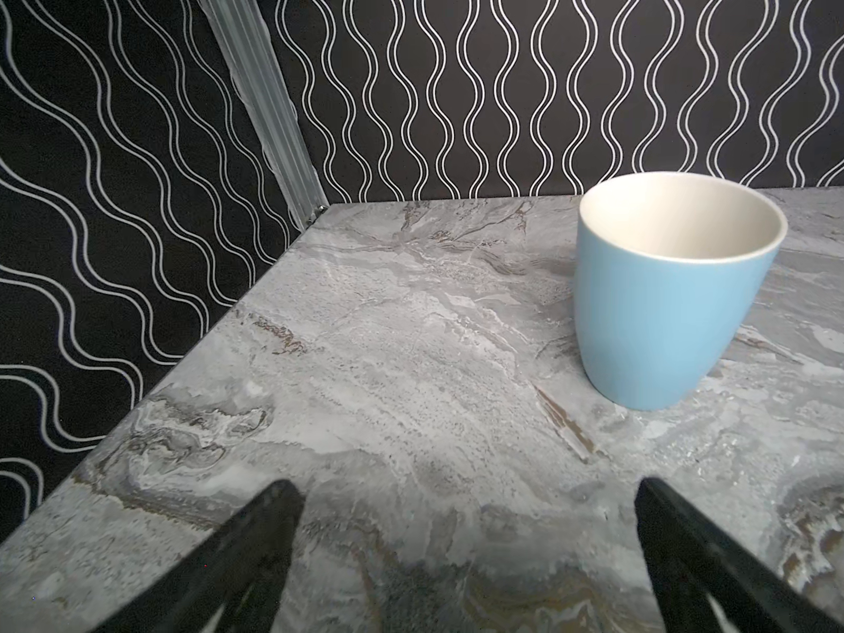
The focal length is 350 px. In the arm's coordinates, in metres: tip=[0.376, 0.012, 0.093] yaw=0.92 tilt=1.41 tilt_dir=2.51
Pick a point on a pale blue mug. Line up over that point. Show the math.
Pale blue mug: at (679, 236)
Spot straight below the gripper: (491, 611)
Gap right in the picture ~ 0.120 m
Gap up in the picture ~ 0.131 m
Picture right, in the arm's axes = (cos(yaw), sin(yaw)) = (cos(0.92), sin(0.92)) = (0.606, 0.796)
Picture up, in the arm's axes = (-sin(yaw), cos(yaw)) = (-0.796, 0.606)
Move = gap right * picture right + gap up * picture up = 0.120 * (0.606, 0.796) + 0.131 * (-0.796, 0.606) = (-0.032, 0.175) m
Target = tip + move = (0.376, 0.012) + (-0.032, 0.175) = (0.344, 0.187) m
Distance to move = sqrt((-0.032)**2 + 0.175**2) = 0.178 m
Lined up to begin with (within 0.02 m)? 0.178 >= 0.02, so no
